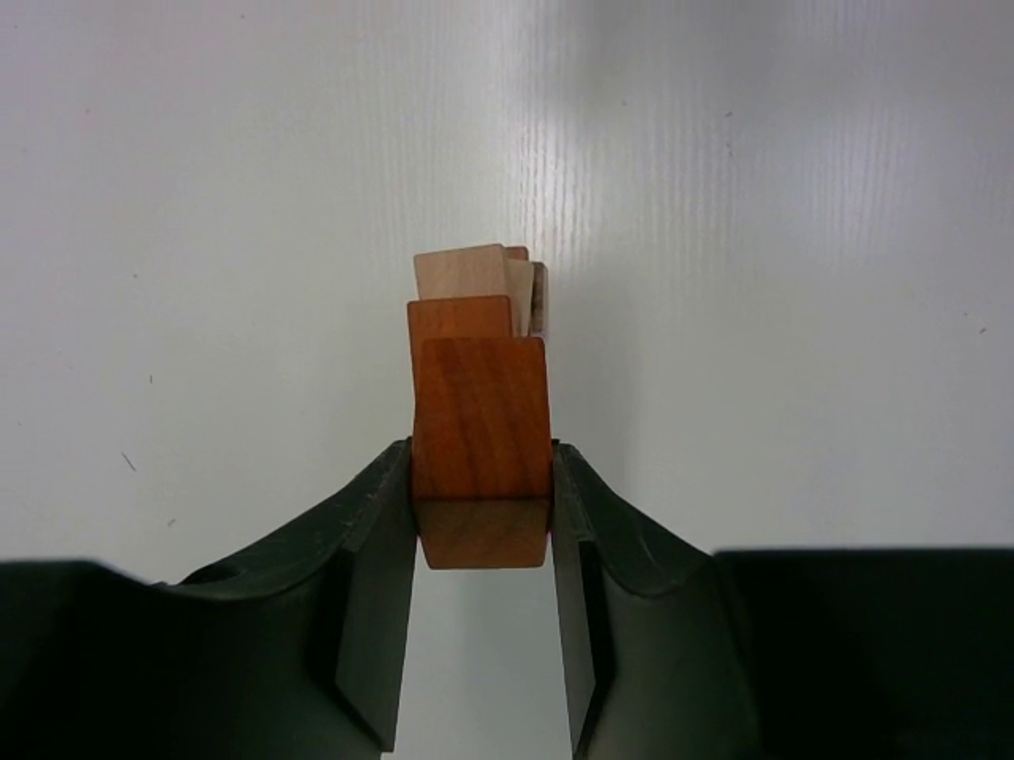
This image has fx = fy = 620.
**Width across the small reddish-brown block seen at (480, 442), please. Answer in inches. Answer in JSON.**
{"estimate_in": 1.1}

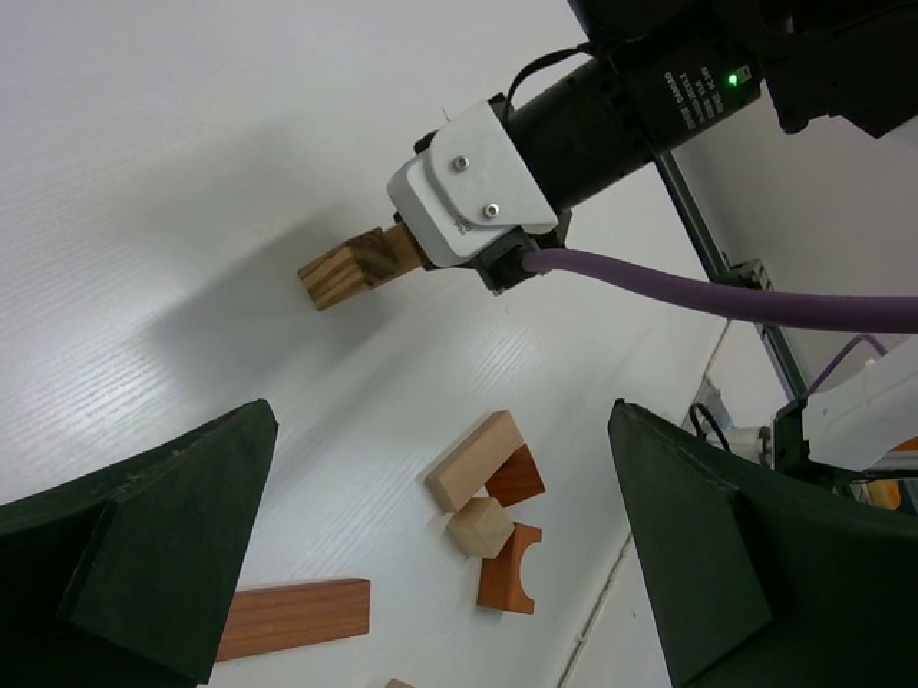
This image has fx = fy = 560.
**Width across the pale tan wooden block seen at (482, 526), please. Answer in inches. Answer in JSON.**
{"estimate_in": 1.5}

